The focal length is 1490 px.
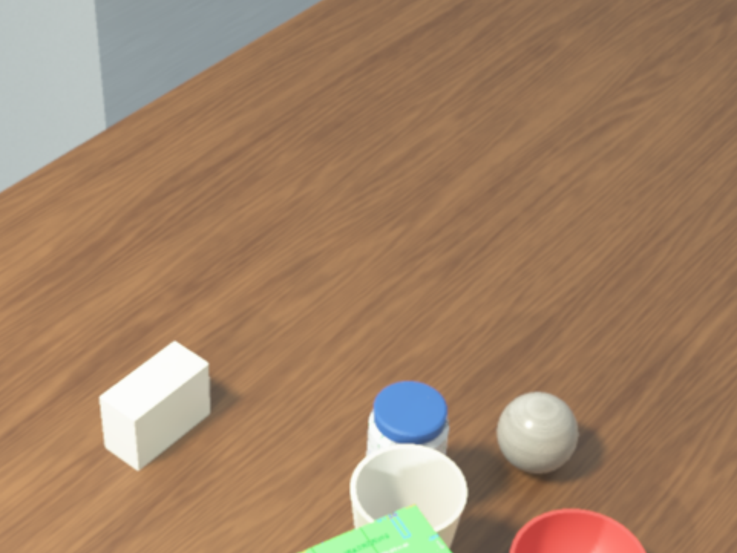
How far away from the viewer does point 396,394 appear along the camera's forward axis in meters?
1.15

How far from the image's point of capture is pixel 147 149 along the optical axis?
1529mm

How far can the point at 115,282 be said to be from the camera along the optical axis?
1.38 metres

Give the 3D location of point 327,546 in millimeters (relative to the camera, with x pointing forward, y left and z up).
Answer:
(916, 25, -166)

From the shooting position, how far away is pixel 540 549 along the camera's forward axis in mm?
1156

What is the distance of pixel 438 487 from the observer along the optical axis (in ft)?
3.67

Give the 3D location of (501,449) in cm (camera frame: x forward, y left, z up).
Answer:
(122.2, -11.0, -14.3)

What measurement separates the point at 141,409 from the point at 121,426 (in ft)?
0.08

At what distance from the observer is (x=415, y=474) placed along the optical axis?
3.685 ft

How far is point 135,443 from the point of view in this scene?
1198 mm

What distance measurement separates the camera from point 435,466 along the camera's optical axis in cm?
111.1

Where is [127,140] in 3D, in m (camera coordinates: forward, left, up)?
(1.538, 0.246, 0.139)

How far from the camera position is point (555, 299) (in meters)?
1.39

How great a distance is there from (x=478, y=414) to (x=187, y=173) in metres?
0.42
